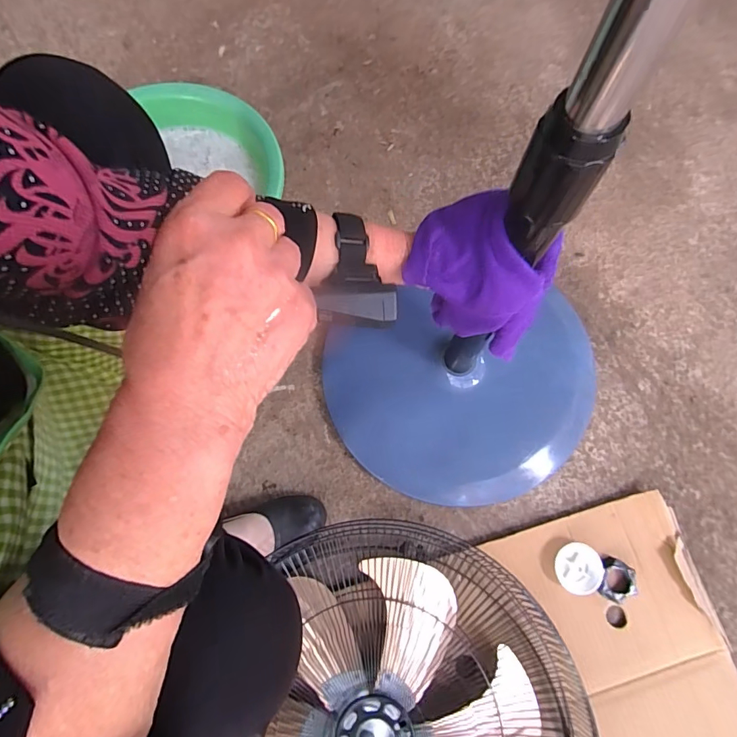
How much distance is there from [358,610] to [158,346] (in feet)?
1.708

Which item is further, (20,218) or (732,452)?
(732,452)

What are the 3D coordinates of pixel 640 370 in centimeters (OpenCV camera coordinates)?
(44.4, 0.4, 70.0)

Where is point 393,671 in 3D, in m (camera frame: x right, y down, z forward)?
(0.031, 0.386, 0.547)

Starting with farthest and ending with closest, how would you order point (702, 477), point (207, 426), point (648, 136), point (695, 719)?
point (648, 136) → point (702, 477) → point (695, 719) → point (207, 426)

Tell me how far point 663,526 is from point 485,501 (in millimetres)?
252

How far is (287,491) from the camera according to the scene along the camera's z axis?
661 millimetres

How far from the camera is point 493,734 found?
0.522 metres

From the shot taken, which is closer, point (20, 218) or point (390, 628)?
point (20, 218)

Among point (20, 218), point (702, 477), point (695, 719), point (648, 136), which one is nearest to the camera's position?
point (20, 218)

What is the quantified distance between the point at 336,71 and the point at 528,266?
0.830m

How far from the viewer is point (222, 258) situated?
0.571 feet

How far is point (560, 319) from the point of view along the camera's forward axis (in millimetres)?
678

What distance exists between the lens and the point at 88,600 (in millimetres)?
165

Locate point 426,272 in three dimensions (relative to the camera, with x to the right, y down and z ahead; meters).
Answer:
(0.046, -0.078, 0.346)

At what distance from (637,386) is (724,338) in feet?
0.575

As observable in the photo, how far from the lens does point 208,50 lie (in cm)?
94.7

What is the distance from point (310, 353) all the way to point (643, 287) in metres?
0.587

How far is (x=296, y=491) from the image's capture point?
25.98 inches

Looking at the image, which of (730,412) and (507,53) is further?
(507,53)

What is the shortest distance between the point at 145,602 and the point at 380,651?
0.482m

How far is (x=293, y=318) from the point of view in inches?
7.69

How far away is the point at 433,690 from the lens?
536mm
